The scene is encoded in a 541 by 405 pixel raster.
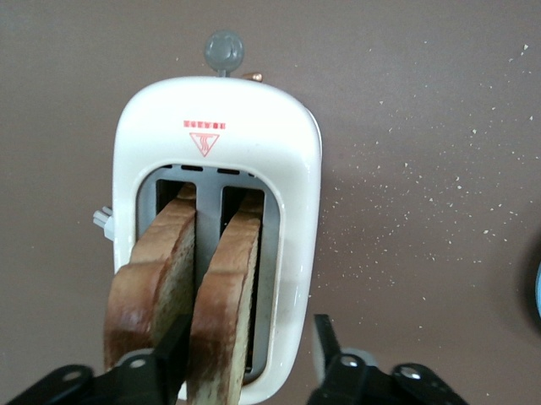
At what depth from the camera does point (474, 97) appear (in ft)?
1.021

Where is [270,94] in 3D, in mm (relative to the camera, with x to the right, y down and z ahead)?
(-2, -62, 182)

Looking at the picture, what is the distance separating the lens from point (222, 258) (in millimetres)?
157

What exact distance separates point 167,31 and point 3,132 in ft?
0.739

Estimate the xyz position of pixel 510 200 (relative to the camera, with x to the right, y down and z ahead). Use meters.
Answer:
(0.241, -0.006, 0.329)

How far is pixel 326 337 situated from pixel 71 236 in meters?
0.373

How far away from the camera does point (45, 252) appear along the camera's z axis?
1.320ft

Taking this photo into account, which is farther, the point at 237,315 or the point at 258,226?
the point at 258,226

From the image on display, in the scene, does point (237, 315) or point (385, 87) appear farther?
point (385, 87)

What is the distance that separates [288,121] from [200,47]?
20.2cm

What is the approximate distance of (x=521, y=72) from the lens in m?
0.302

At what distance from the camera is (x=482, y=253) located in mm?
345

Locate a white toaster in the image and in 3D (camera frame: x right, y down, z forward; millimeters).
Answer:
(220, 118), at (-29, -48, 180)

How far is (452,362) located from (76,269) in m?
0.465

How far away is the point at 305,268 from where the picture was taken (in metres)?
0.203

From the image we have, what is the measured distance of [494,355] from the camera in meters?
0.370

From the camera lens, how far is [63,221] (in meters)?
0.389

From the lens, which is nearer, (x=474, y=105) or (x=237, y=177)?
(x=237, y=177)
